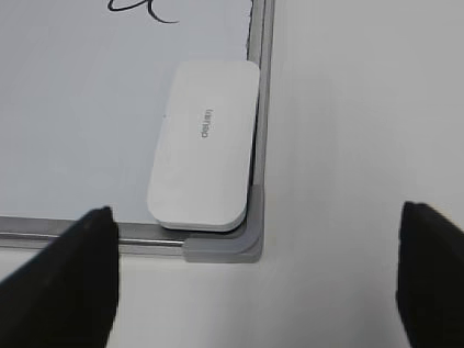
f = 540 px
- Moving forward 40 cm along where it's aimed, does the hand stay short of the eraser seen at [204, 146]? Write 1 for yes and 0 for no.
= 0
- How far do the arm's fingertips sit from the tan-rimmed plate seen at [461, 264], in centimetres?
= No tan-rimmed plate visible
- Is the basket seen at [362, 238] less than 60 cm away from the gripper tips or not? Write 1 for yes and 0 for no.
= Basket not visible
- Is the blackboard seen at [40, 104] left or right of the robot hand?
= left
